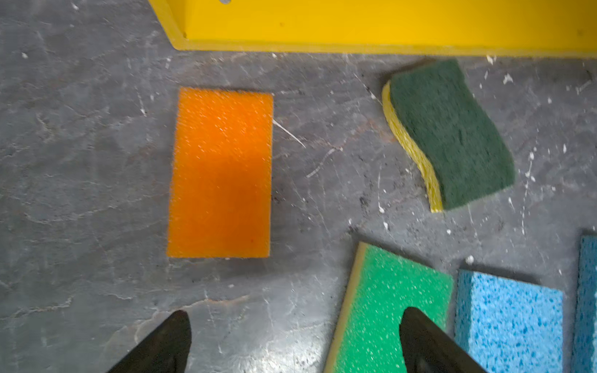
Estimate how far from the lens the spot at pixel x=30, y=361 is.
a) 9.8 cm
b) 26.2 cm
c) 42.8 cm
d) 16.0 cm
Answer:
d)
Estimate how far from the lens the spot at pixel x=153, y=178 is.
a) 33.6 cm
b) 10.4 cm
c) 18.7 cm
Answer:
c)
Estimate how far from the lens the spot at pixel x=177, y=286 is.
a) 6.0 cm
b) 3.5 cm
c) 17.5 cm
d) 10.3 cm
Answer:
c)
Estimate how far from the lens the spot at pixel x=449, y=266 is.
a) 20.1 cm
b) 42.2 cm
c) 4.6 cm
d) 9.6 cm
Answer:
a)
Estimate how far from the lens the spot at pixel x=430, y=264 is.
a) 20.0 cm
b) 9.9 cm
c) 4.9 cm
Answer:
a)
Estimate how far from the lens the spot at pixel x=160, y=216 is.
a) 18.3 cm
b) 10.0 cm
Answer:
a)
